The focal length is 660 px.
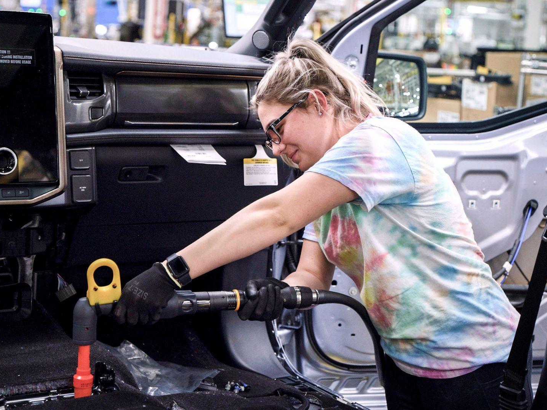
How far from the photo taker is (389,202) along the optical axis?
1486 millimetres

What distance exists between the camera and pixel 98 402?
5.42ft

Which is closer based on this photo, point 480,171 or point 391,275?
point 391,275

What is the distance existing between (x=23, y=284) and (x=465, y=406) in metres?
1.47

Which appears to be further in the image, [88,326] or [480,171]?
[480,171]

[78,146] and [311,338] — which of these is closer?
[78,146]

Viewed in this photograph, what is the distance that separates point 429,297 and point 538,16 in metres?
8.48

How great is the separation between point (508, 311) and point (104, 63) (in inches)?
51.7

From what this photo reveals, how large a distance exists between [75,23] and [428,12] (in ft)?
16.3

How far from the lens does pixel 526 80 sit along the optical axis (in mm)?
5272

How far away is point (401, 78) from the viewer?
268 centimetres

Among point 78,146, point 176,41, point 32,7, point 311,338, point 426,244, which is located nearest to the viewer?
point 426,244

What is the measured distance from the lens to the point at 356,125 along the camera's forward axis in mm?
1640

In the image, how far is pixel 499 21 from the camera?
9.20 m

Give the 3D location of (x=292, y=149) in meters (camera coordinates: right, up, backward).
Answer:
(0.05, 0.14, -1.68)

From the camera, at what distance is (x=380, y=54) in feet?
8.46

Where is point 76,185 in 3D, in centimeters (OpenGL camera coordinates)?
(-58, 6, -193)

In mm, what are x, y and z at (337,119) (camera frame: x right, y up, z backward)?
(155, 208, -1623)

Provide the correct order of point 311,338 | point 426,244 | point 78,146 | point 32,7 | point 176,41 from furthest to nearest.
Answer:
point 176,41, point 32,7, point 311,338, point 78,146, point 426,244

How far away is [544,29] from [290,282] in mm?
8267

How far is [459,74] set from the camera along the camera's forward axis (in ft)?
17.2

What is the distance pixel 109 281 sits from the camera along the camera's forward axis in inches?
96.7

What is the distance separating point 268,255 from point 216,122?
566 mm
